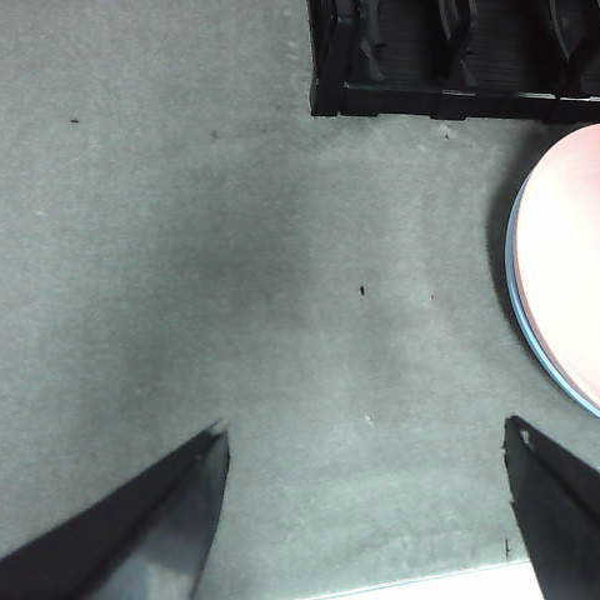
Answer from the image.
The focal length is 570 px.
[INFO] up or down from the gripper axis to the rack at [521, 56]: Up
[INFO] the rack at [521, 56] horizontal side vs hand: Right
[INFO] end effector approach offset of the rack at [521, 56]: 13 inches
